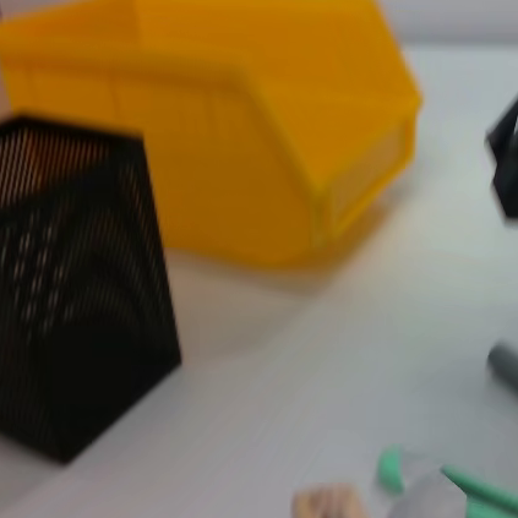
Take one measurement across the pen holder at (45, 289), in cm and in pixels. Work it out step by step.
Real span ≈ 13.9 cm
Edge pixels: (58, 123), (58, 461)
Span in pixels = 461 - 123 = 338 px
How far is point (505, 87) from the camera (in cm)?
66.6
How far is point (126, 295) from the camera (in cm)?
30.5
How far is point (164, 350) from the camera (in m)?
0.335
